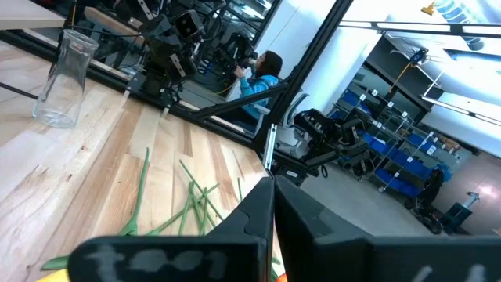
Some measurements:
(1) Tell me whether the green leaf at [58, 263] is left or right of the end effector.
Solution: left
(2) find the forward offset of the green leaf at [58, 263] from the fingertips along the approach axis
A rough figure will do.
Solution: Approximately 8 centimetres.
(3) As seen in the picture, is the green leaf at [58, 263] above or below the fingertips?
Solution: Below.
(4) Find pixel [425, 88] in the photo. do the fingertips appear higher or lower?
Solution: Lower.
